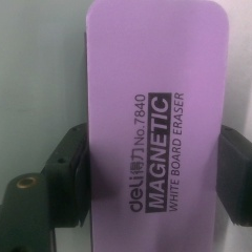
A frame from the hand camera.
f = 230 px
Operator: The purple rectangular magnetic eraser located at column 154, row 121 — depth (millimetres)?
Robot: 77
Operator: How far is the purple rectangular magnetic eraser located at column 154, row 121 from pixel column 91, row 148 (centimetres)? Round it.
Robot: 2
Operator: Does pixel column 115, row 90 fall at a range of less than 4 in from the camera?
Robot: yes
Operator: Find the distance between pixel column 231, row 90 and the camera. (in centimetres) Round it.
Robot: 13
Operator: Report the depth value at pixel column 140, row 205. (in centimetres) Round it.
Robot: 8
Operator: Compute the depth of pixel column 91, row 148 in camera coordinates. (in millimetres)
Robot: 77
